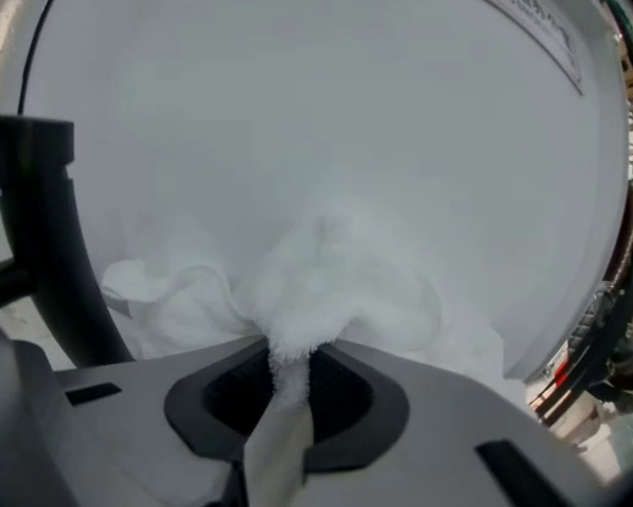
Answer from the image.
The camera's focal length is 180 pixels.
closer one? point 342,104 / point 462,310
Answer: Point 342,104 is nearer the lens.
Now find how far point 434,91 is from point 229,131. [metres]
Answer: Around 0.141 m.
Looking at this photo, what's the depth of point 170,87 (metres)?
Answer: It's 0.083 m away.
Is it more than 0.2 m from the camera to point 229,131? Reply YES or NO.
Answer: NO.
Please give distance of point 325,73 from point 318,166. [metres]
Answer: About 0.061 m, straight-line.
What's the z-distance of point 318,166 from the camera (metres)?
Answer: About 0.110 m from the camera.
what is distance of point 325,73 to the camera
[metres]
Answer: Somewhere near 0.086 m.
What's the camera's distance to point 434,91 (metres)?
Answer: Around 0.086 m.
